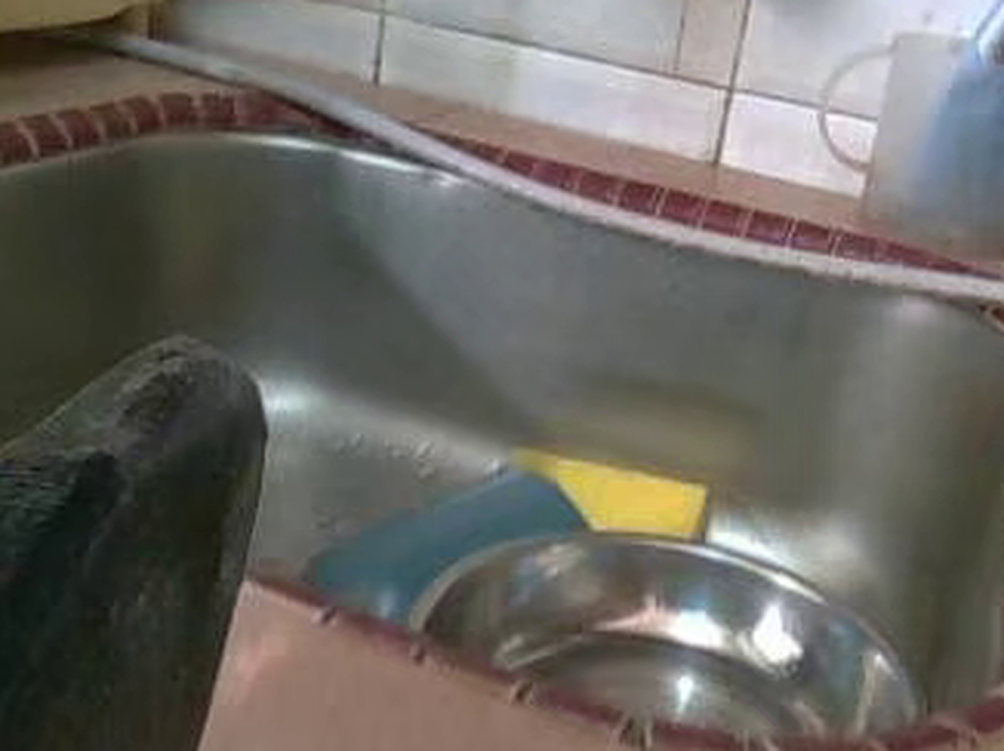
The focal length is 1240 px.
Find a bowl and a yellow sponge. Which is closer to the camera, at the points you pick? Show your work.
Bowl: at (691, 635), depth: about 38.5 cm
Yellow sponge: at (623, 500), depth: about 51.7 cm
Compare the depths: 38.5 < 51.7
Answer: bowl
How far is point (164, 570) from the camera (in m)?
0.079
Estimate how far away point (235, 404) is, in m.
0.096
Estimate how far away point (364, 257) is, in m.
0.559
